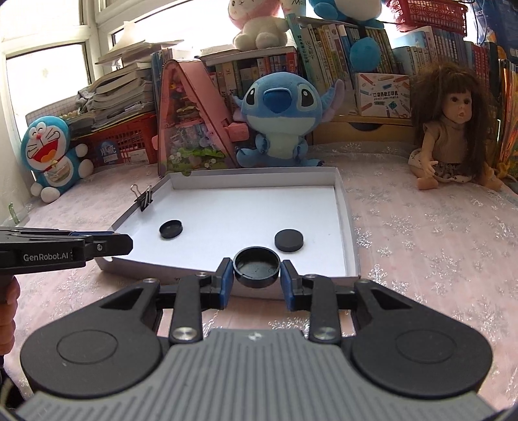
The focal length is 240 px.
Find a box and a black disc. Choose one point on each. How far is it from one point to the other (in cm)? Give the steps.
Box: pixel (382, 95), depth ≈ 42.3 cm
Black disc: pixel (288, 240), depth ≈ 27.0 cm
Offset in the image plane ≈ 35.8 cm
Depth offset = 42.3 − 27.0 = 15.3 cm
Straight-line distance = √(offset in the image plane² + depth offset²) = √(35.8² + 15.3²) = 38.9 cm
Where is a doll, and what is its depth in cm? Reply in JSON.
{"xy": [448, 103], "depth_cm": 29.3}
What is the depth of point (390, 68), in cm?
42.8
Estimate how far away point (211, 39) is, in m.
0.606
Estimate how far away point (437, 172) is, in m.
0.354
